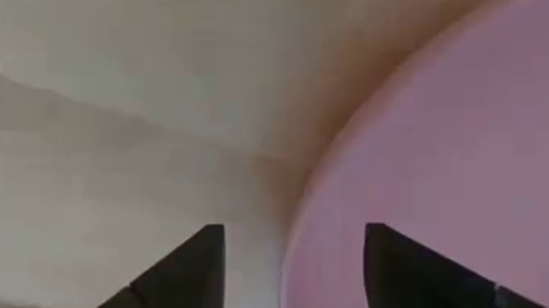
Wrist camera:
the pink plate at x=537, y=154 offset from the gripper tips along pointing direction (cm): 6
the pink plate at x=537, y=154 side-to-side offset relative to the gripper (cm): right by 8
